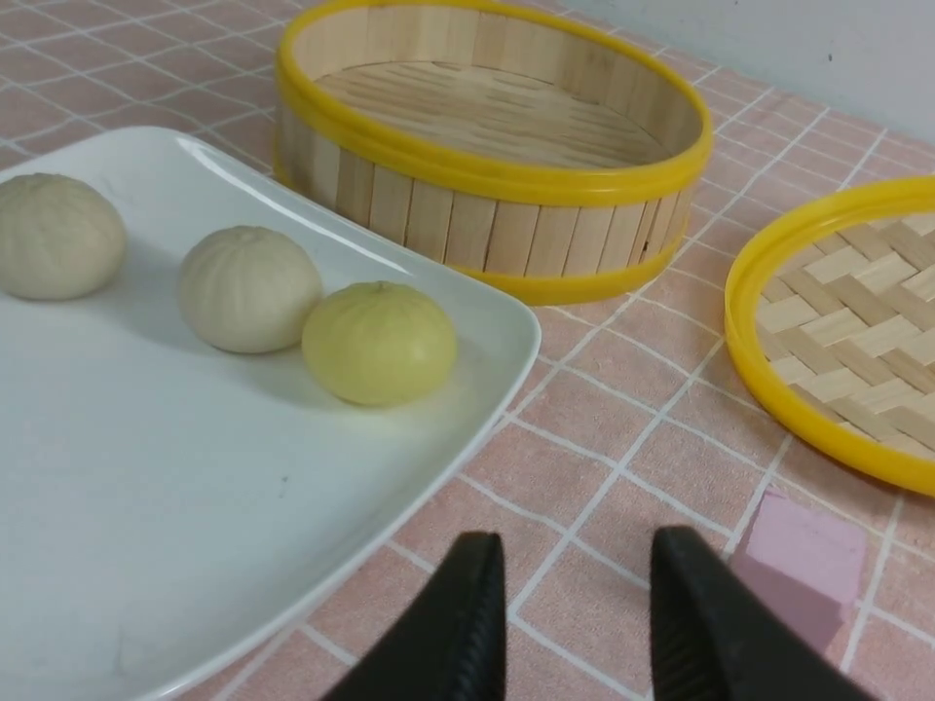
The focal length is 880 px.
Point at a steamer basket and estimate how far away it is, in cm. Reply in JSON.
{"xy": [494, 224], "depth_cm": 38.6}
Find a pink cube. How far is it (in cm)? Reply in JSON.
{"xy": [810, 565], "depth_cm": 26.6}
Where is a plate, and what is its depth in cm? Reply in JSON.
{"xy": [93, 467], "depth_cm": 28.9}
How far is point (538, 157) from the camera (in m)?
0.48
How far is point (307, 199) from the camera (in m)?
0.43
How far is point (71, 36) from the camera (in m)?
0.57
